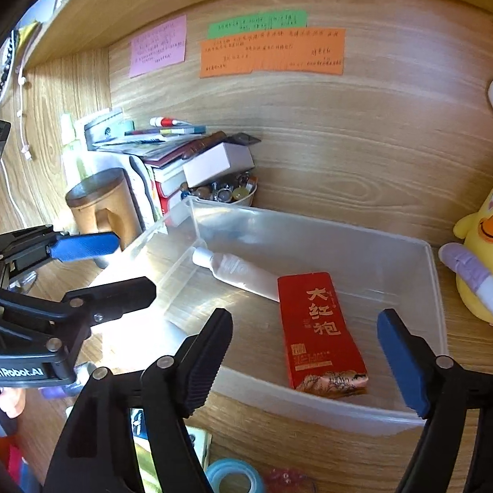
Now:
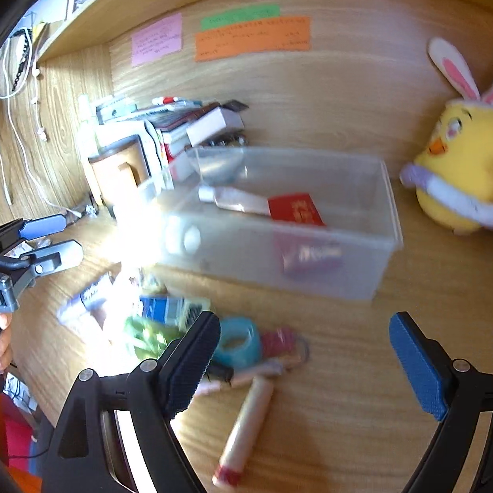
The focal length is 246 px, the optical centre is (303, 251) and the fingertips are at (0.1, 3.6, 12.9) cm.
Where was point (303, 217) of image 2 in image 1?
[320, 311]
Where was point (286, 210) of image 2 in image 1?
[300, 298]
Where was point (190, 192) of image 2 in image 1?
[183, 252]
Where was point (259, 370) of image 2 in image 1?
out of view
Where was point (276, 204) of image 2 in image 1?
[288, 287]
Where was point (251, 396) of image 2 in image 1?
out of view
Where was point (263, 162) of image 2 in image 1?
[274, 227]
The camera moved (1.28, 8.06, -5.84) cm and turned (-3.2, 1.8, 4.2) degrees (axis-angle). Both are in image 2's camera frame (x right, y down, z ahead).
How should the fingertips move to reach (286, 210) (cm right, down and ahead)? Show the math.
Match in image 1: (300, 298)
Lens distortion: small
With the camera's turn undone = (300, 298) rotated by (3.2, -1.8, -4.2) degrees = (295, 284)
Disparity in y = 284 - 210 = 74 px
Pixels from centre = 284 - 251 = 33 px
Depth = (focal length * move down - pixels from centre * move ahead) / disparity = (246 * 8.06 - 33 * (-5.84)) / 74 = (1982.76 - (-192.72)) / 74 = 2175.48 / 74 = 29.4 cm
Right of the camera = (x - centre x) * depth / focal length = (286 - 303) * 29.4 / 246 = -2.0 cm
Down from the camera = (y - centre y) * depth / focal length = (210 - 251) * 29.4 / 246 = -4.9 cm
From the fingertips = (right, down, depth) - fingertips = (-2.0, -4.9, 29.4) - (0.1, 3.6, 12.9) = (-2.1, -8.5, 16.5) cm
Is that point where the fingertips would close? no
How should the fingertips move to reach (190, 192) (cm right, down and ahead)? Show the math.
Match in image 1: (183, 252)
Lens distortion: too large to triangulate
Depth by eye ~ 31.1 cm
Right of the camera ~ -15.9 cm
Down from the camera ~ -8.3 cm
From the fingertips = (right, down, depth) - fingertips = (-15.9, -8.3, 31.1) - (0.1, 3.6, 12.9) = (-16.0, -11.9, 18.2) cm
Is that point where the fingertips would close? no
